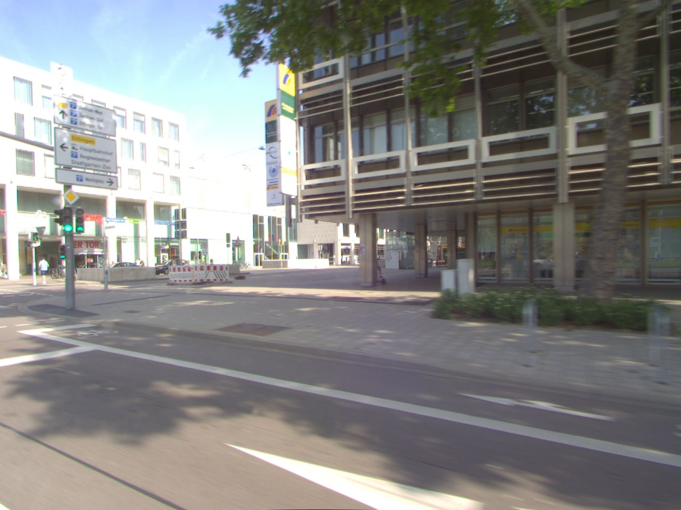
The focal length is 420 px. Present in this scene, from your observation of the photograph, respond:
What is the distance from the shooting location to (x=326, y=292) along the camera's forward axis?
16664mm

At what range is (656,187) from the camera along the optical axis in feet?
43.7

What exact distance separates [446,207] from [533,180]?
3146mm

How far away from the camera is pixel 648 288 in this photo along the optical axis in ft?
50.5

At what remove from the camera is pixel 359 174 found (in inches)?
662

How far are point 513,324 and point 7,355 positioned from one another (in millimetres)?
9706

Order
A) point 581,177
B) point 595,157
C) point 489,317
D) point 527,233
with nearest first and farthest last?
point 489,317, point 595,157, point 581,177, point 527,233

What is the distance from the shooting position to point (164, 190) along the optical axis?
55.1m

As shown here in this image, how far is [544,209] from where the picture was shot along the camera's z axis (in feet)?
57.7

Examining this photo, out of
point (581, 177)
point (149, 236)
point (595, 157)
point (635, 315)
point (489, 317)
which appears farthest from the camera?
point (149, 236)

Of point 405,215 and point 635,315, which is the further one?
point 405,215

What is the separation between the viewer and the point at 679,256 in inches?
617

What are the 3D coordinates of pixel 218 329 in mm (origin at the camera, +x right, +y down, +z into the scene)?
(-2642, 1542, 8848)

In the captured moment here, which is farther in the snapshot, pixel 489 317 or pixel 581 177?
pixel 581 177

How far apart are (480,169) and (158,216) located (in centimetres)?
5289

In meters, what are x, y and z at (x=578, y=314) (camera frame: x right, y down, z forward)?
(4.85, 1.18, 8.83)

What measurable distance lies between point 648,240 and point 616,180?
28.2 feet

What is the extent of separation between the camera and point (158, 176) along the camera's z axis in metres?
54.6

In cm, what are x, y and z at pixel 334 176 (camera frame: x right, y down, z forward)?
(-29, -336, 1860)

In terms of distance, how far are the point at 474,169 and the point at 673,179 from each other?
5.73 meters

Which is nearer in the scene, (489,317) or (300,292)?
(489,317)

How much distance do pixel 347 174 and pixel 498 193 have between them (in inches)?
226

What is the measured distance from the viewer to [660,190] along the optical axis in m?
13.4
